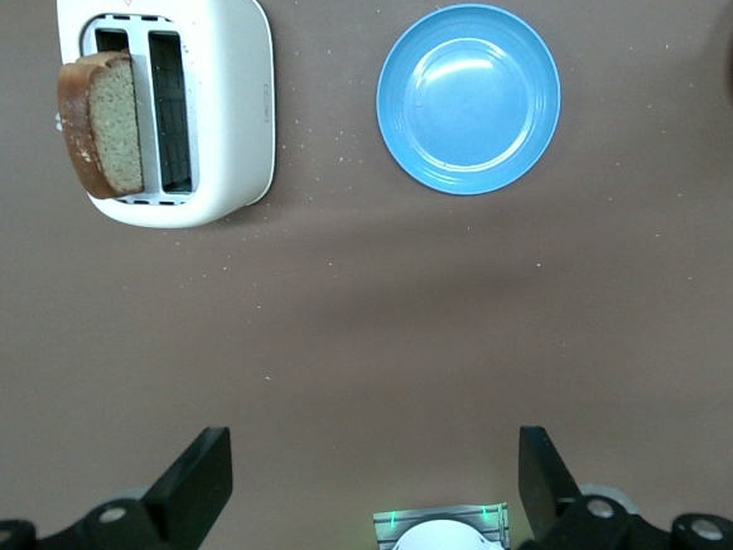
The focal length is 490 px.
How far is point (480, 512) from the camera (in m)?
0.705
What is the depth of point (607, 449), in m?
0.677
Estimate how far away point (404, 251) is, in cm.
59.8
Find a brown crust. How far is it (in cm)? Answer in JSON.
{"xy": [77, 73], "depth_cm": 33.4}
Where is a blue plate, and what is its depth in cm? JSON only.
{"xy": [469, 83], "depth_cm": 53.7}
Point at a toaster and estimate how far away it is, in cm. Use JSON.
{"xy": [194, 33], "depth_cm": 38.1}
